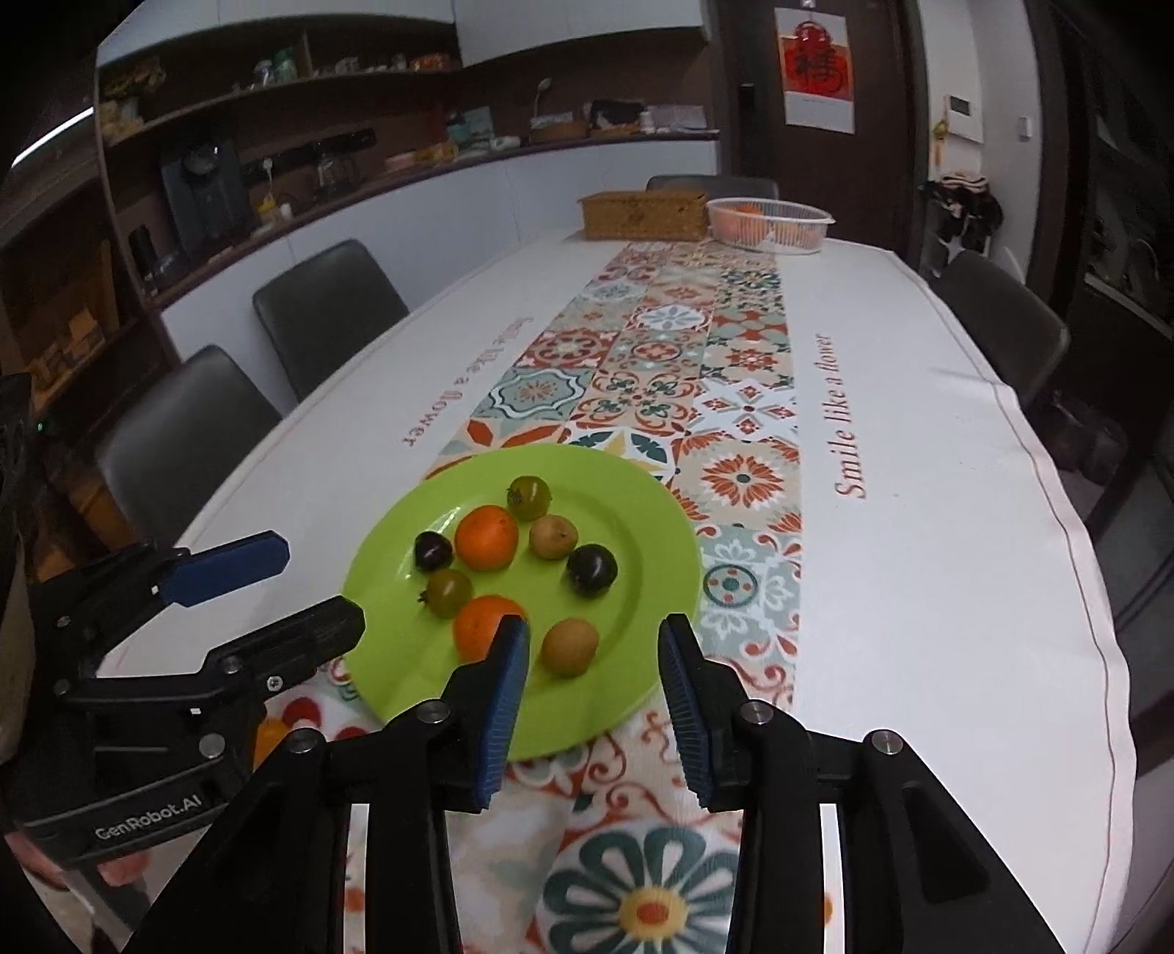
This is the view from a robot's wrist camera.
Comparing the woven box at <662, 213> and the white basket, the smaller distance from the camera belongs to the white basket.
A grasp on the dark purple fruit at <593, 571> requires a jaw opening of about 1.1 inches.
Along the camera's viewing axis, the dark purple fruit at <593, 571> is 9.5 inches out.
